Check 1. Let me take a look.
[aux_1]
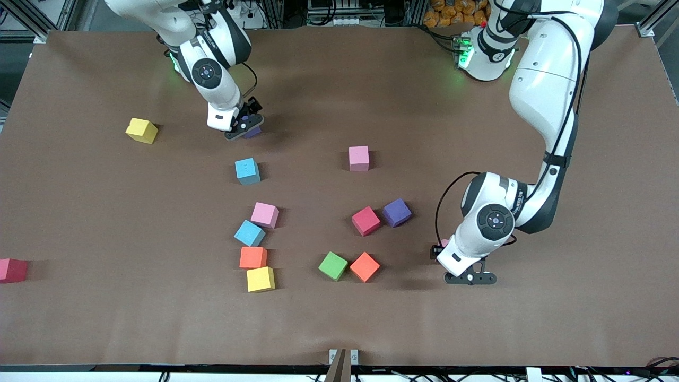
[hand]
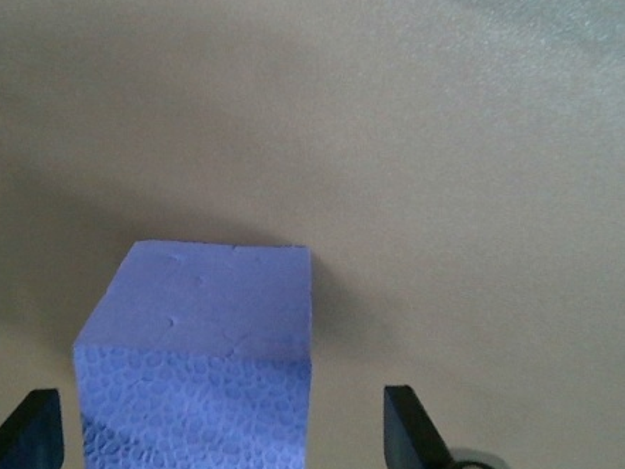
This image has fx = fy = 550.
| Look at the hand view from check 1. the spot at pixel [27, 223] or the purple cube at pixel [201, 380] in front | The purple cube at pixel [201, 380]. |
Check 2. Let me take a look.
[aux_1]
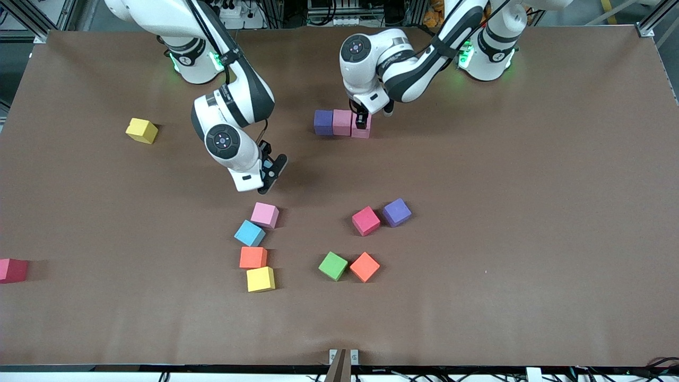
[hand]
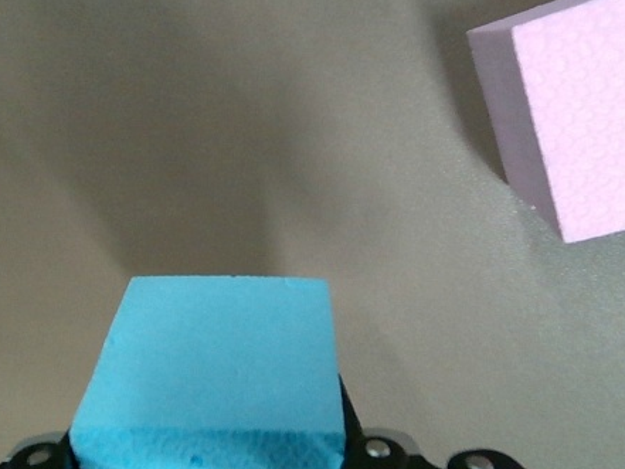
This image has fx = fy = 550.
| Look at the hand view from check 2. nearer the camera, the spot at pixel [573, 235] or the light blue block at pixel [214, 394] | The light blue block at pixel [214, 394]. |
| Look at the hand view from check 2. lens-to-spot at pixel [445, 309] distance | 23.2 cm. |
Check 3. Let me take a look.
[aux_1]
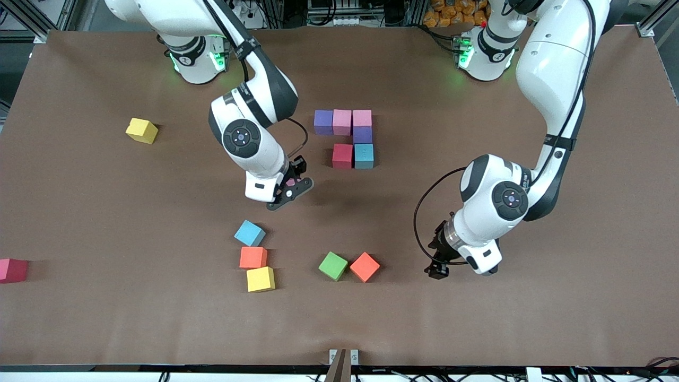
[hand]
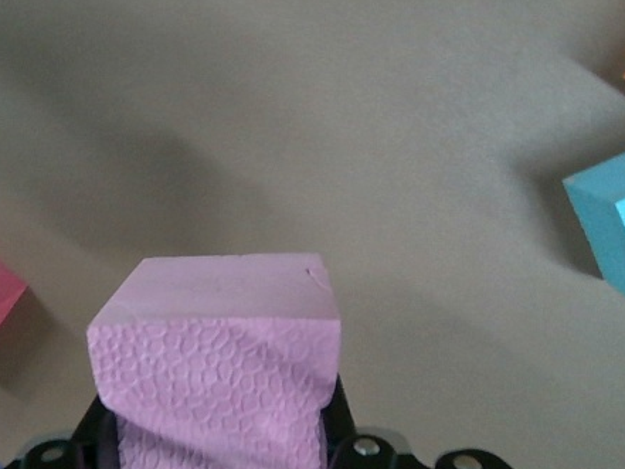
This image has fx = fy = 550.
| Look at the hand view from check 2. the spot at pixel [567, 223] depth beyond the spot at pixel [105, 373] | 2.9 cm. |
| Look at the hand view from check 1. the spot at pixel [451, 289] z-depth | 19.3 cm. |
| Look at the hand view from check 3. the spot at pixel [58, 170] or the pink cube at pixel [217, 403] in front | The pink cube at pixel [217, 403]. |
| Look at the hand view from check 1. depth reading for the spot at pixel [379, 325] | 19.7 cm. |
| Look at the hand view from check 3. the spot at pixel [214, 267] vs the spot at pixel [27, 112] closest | The spot at pixel [214, 267]. |
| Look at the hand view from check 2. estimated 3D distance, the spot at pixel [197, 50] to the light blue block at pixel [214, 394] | 13.8 cm. |
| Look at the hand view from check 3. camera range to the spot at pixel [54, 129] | 29.2 cm. |
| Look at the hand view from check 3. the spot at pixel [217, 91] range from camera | 28.2 cm. |
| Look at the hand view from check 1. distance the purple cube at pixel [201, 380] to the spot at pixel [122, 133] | 8.4 cm. |
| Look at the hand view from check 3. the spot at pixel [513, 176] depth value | 28.6 cm. |
